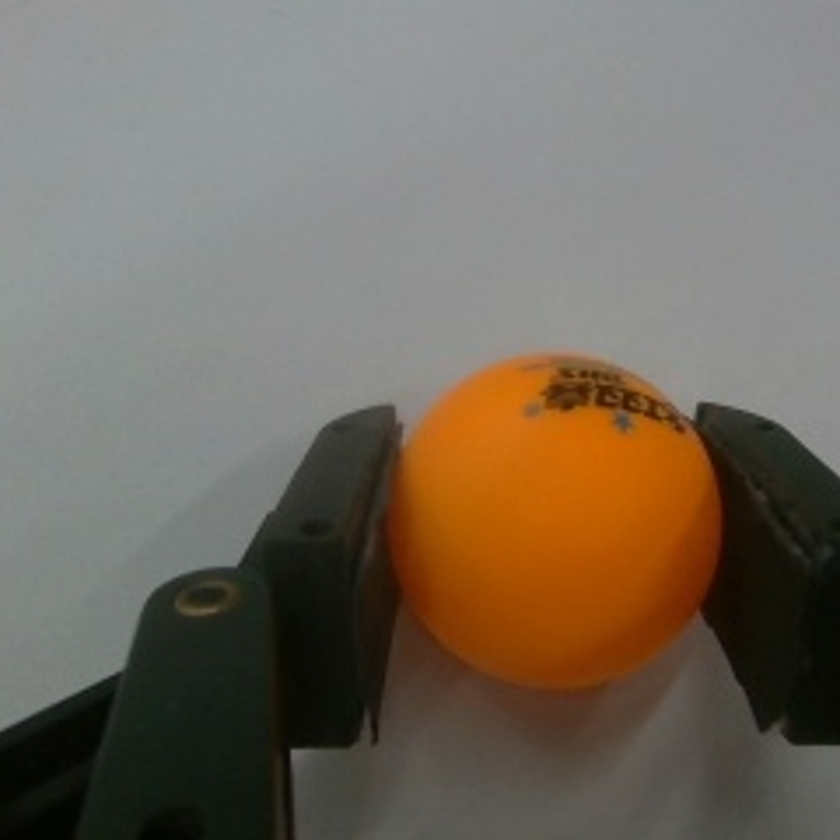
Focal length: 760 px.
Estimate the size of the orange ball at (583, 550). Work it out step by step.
Real span ≈ 3.3 cm
Opposite edges: (436, 403), (671, 638)
Span in the image = √((671 - 436)² + (638 - 403)²) = 332 px
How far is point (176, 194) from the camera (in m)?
0.147
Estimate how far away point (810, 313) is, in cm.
14.6
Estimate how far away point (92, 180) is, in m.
0.147
